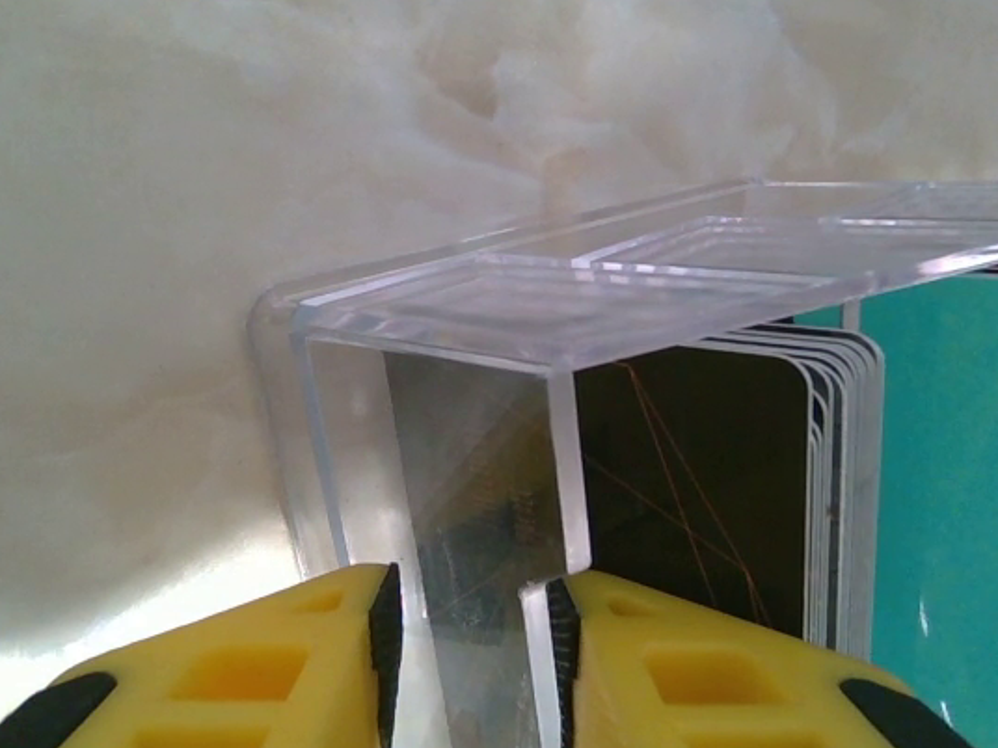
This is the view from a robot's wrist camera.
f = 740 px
left/right distance from the fingertips to the dark card at (706, 460)
(in cm) Just the number. Count right as positive. 2.4
How far must the end effector move forward until its tips are level with the box at (669, 278) (cm)? Just the number. 2.3
Move the jaws to point at the box at (669, 278): how far each way (cm)? Just the number. Count right and down as positive. [2.6, -3.6]
In your own frame, how far and which ways do you need to move to touch the teal card at (976, 497) (cm)? Just the number. Positive means right and down and forward. [6.1, -1.5, 0.2]
on the wrist cam picture how far up or down is the dark card at (706, 460) from where the fingers aim
(in cm) Just the number. Count down as positive. -2.7
